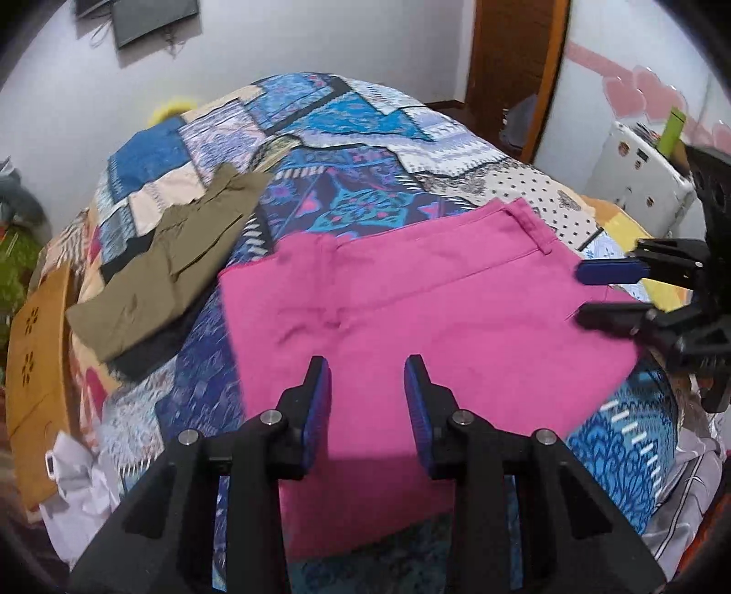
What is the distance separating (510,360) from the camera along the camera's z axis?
0.402 ft

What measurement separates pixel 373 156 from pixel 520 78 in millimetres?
1995

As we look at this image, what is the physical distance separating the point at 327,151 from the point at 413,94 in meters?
1.931

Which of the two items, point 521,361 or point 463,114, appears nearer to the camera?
point 521,361

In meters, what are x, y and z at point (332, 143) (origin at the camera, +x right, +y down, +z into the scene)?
(-0.045, -0.200, 0.333)

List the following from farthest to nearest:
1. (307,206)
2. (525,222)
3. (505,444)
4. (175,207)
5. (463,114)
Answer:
(463,114)
(175,207)
(307,206)
(525,222)
(505,444)

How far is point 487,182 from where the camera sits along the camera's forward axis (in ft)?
1.227

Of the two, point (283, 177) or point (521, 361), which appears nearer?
point (521, 361)

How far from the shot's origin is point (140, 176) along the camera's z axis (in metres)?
0.408

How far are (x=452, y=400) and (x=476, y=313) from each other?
7.1cm

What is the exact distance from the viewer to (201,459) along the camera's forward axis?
0.056 m

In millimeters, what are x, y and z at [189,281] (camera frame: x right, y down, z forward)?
(-202, -15, 275)

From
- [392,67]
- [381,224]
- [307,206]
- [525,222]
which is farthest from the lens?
[392,67]

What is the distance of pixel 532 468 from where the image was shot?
0.179ft

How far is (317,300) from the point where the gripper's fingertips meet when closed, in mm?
45

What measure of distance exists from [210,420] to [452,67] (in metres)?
2.557

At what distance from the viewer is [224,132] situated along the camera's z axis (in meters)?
0.500

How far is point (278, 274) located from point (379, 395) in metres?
0.095

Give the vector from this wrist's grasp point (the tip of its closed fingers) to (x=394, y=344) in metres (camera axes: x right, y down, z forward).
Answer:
(0.013, -0.011, 0.002)

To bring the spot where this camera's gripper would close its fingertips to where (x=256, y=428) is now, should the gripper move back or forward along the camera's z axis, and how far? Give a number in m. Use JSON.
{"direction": "back", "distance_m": 0.062}

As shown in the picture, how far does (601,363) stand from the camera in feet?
0.361

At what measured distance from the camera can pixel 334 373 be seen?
124 mm

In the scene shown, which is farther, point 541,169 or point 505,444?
point 541,169

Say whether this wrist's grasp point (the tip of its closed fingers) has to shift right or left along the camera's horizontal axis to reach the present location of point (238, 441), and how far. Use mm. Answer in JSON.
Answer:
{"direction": "left", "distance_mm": 34}

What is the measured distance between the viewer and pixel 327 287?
157mm

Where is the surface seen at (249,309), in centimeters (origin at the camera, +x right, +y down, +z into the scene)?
(-6.9, 0.9, 15.6)

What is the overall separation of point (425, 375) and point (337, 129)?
0.392 metres
